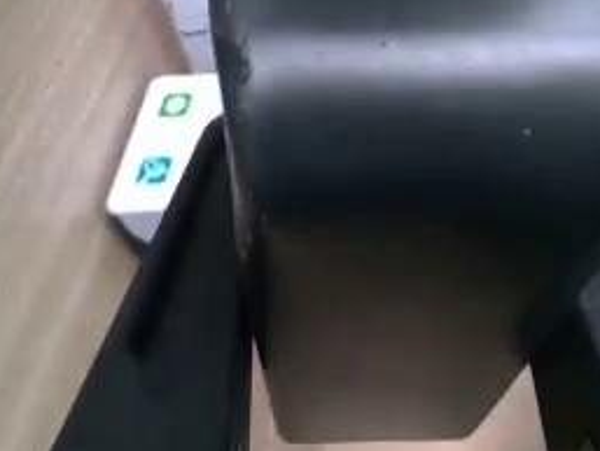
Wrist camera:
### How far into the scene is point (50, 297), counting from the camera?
Roughly 0.340 meters.

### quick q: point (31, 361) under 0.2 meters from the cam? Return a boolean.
False

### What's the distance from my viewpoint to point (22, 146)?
Roughly 0.326 meters.

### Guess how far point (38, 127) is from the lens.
Roughly 0.337 meters.

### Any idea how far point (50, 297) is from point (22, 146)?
Roughly 0.068 meters.

